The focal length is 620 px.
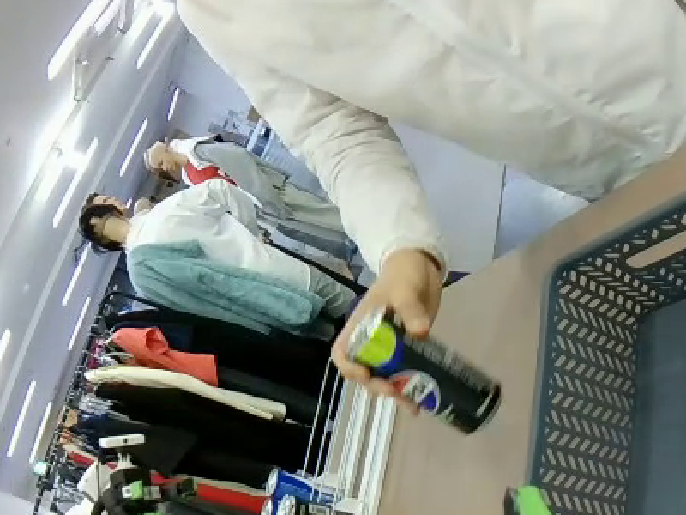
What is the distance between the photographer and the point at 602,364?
53.1 centimetres

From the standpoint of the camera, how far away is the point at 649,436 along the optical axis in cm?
50.8

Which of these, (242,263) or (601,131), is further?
(242,263)

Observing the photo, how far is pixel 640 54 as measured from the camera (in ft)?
1.883

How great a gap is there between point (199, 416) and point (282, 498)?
0.908 metres

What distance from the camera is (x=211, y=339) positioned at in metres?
2.107

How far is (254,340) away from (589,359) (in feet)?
5.539

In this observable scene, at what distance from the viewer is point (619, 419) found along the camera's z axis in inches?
20.51

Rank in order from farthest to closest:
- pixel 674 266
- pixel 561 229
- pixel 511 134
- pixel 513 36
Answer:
pixel 561 229, pixel 511 134, pixel 513 36, pixel 674 266

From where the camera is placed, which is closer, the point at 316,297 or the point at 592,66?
the point at 592,66

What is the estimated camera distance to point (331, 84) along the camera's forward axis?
683 mm

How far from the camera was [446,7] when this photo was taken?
56.8 cm

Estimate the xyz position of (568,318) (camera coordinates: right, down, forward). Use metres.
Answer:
(0.202, 0.053, 0.530)

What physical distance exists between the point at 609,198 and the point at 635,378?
0.247 meters

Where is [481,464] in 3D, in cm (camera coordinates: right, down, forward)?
(17.4, 25.9, 73.9)

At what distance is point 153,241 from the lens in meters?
2.046

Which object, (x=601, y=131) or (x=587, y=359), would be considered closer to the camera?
(x=587, y=359)

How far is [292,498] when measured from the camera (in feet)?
3.278

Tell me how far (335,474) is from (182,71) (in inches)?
212.33

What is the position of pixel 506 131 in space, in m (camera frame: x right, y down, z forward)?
(0.183, -0.144, 0.675)

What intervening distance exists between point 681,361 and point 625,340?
0.214ft

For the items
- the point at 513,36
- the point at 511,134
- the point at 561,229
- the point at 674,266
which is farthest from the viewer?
the point at 561,229

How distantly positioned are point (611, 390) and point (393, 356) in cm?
20.9
